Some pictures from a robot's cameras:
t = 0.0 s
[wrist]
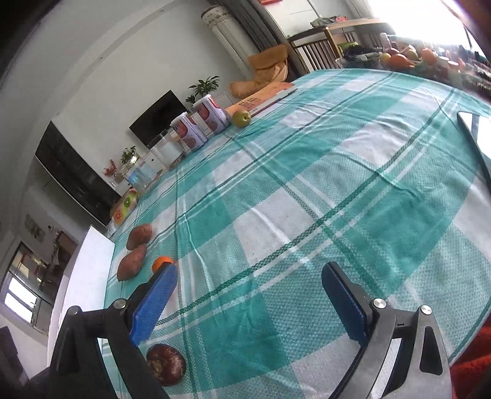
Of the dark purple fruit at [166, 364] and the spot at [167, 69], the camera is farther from the spot at [167, 69].
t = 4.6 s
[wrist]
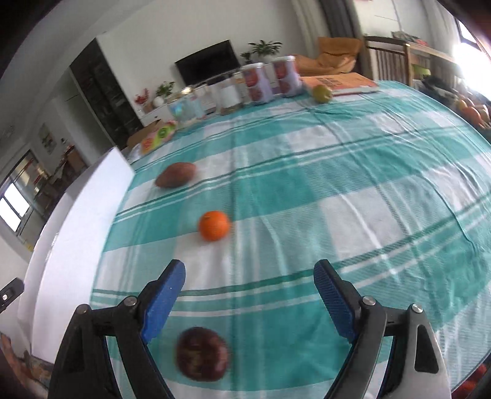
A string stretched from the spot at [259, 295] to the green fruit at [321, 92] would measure 43 cm.
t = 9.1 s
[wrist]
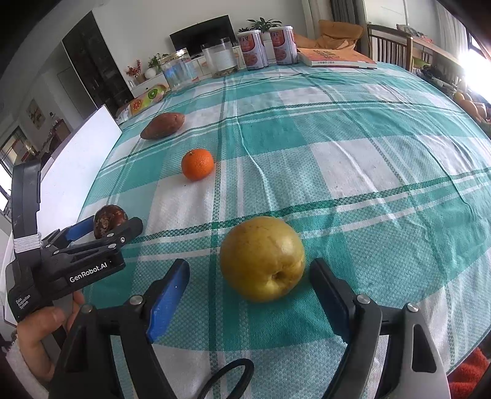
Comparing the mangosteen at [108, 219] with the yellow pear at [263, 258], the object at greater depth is the mangosteen.
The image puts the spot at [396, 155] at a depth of 15 cm.
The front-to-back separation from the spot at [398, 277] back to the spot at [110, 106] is 214 cm.
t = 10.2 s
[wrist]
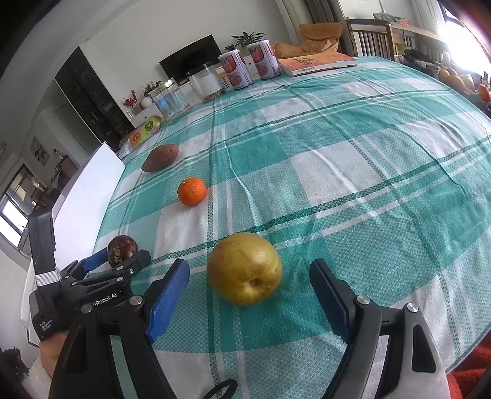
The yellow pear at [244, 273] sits 10 cm from the camera.
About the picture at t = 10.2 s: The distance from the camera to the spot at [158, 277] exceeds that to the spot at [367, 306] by 11 cm.
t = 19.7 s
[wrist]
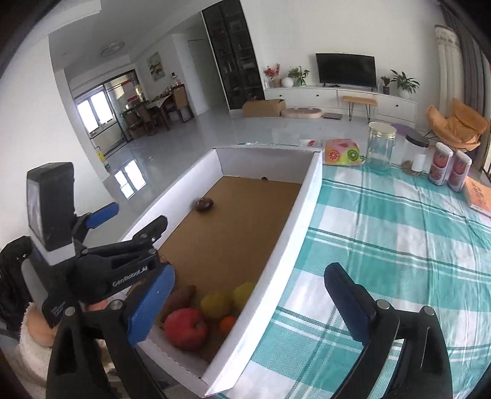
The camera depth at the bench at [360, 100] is 179 cm.
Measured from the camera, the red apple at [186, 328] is 22 cm away.
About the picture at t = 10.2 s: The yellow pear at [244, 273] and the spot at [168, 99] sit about 56 cm from each other.
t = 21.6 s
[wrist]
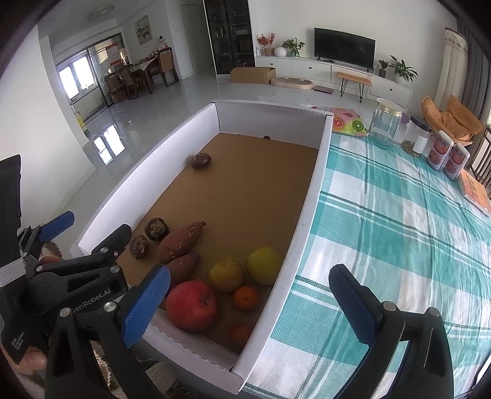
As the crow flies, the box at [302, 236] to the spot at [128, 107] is 415 cm.
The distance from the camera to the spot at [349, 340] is 19 cm.
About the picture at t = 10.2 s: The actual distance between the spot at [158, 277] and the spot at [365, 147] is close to 26 cm.
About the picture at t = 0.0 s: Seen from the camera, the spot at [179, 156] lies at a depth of 55 cm.
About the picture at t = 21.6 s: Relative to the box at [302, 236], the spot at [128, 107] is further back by 260 cm.
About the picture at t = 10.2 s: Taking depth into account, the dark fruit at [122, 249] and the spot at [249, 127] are 25 cm apart.
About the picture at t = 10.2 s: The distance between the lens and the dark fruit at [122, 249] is 19 cm.
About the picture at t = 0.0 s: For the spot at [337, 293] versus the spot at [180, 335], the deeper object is the spot at [180, 335].
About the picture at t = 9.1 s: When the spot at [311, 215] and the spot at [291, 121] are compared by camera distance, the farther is the spot at [291, 121].
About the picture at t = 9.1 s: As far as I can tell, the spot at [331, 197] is 14 cm from the camera.
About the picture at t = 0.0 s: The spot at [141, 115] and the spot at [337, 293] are 313 cm apart.
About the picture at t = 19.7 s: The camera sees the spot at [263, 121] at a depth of 251 cm.
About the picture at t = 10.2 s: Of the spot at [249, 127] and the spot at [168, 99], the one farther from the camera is the spot at [168, 99].
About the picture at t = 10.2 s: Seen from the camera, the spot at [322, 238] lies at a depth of 14 cm.
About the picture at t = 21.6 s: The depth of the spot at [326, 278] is 25 cm.
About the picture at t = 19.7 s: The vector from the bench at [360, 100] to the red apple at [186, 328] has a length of 269 cm.
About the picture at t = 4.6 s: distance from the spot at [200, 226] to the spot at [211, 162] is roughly 16 cm
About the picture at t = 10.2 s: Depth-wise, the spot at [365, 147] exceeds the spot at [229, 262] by 7 cm.
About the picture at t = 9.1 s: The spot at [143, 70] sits 197 cm from the camera.
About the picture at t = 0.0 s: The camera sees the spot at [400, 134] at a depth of 17 cm.
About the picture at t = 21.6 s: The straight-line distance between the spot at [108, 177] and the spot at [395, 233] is 208 cm.
